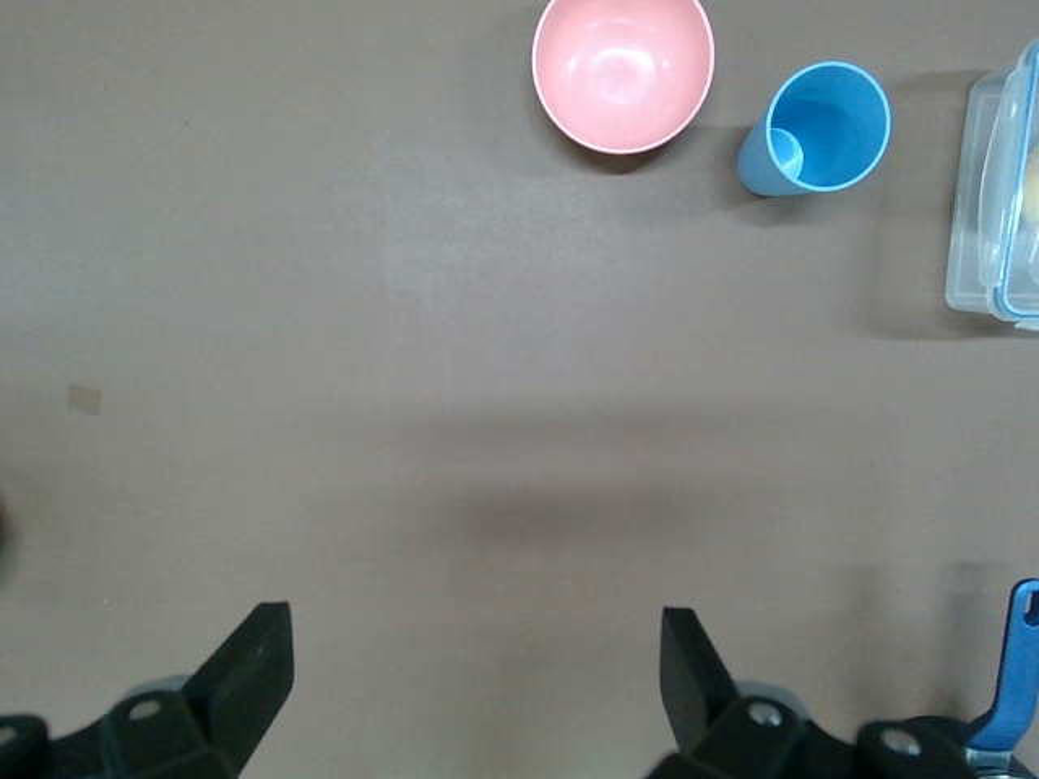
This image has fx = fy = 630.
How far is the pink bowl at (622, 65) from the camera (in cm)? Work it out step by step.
Physical span: about 13.5 cm
Opposite edges: (534, 77), (711, 77)
Span in pixels = 711 - 534 = 177 px
Depth = focal length * physical span / span in pixels = 630 * 13.5 / 177 = 48.1 cm
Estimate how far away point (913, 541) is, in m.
0.567
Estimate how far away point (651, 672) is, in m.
0.589
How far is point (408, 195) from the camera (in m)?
0.533
